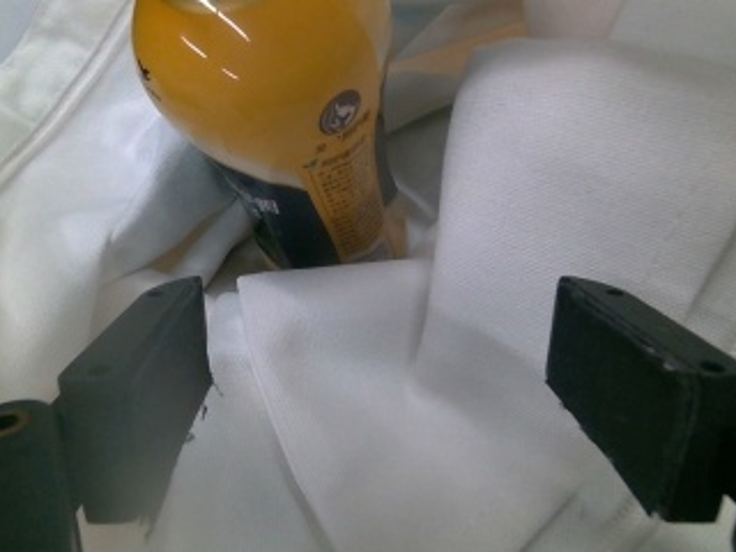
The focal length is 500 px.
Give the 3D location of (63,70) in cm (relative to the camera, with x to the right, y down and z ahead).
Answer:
(-12.9, -8.7, 20.1)

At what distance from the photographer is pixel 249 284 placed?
146mm

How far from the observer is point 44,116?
0.657 ft

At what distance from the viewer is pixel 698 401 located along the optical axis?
67mm

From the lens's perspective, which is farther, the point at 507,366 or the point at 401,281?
the point at 401,281

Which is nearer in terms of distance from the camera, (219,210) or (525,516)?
(525,516)

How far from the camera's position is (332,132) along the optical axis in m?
0.112

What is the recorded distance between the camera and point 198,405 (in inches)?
3.65

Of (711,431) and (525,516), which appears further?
(525,516)

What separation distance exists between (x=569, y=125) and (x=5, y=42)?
1.166ft

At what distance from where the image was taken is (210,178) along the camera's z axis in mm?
172

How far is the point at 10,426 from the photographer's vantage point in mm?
61

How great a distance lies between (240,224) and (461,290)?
0.103m

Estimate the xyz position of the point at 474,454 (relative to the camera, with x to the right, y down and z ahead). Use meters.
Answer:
(0.026, 0.044, 0.126)

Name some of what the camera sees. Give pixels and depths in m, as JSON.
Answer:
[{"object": "bottle", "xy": [286, 104], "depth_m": 0.102}]

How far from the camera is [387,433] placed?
132 millimetres

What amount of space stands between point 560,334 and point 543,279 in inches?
1.26

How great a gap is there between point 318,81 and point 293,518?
10.2 centimetres
